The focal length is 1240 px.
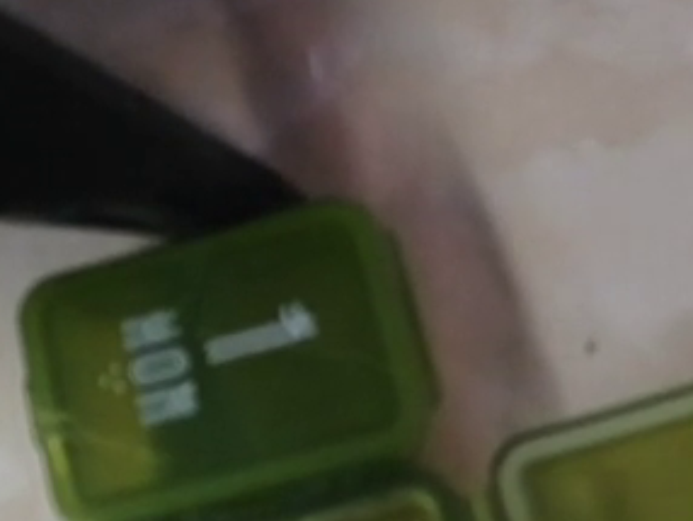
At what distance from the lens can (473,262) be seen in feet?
0.501

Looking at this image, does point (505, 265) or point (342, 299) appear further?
point (505, 265)

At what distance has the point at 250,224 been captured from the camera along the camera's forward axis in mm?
129

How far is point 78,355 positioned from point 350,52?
59 millimetres

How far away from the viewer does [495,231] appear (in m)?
0.154

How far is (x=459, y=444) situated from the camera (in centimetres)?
14.6

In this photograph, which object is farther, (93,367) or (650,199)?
(650,199)

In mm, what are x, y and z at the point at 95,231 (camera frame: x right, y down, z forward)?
(-32, -4, 156)

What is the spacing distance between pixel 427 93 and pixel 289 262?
0.043 m

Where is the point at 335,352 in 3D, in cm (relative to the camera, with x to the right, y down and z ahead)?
(-0.1, 0.9, 12.4)

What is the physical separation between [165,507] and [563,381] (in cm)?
5.2

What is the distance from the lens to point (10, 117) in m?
0.097

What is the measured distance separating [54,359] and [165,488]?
1.8 centimetres

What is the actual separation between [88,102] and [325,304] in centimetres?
3.4

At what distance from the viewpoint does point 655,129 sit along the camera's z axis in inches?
6.17

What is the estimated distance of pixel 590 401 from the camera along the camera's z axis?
0.146 m

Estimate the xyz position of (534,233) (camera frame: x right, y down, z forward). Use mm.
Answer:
(23, -3, 153)

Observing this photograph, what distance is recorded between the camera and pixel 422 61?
162mm

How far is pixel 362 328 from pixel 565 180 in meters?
0.044

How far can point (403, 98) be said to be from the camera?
16.0 cm

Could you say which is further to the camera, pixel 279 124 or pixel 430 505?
pixel 279 124
